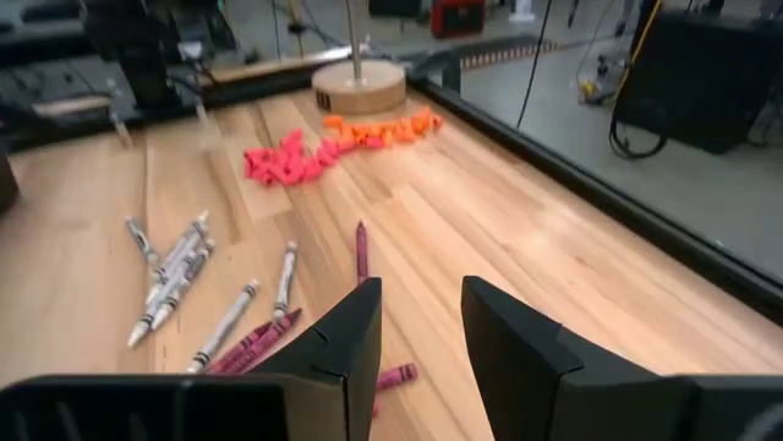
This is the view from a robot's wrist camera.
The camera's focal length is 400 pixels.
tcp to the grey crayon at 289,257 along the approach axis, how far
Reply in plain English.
In the pointing direction, the distance still to close between the jaws and the grey crayon at 289,257 is 20.0 cm.

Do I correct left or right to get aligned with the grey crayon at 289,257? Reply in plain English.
To grasp the grey crayon at 289,257, the jaws have to slide left.

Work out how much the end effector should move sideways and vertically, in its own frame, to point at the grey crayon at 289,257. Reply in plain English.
To line the gripper up with the grey crayon at 289,257 in its own frame, it should move 9.4 cm to the left and 8.5 cm down.

